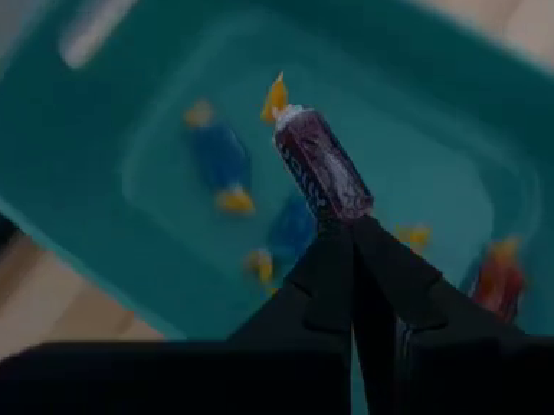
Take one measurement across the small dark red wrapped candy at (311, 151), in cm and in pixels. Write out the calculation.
True size ~ 1.4 cm
Edges: (287, 166), (335, 137)
Size in pixels = sqrt((335 - 287)**2 + (166 - 137)**2) = 56 px
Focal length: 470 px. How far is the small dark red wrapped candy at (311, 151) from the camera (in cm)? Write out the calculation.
Depth = focal length * true size / size in pixels = 470 * 1.4 / 56 = 11.8 cm
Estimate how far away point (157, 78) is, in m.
0.208
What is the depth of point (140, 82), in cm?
20.0
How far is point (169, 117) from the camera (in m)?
0.215
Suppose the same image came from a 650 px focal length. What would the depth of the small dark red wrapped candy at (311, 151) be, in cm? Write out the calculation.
Depth = focal length * true size / size in pixels = 650 * 1.4 / 56 = 16.2 cm
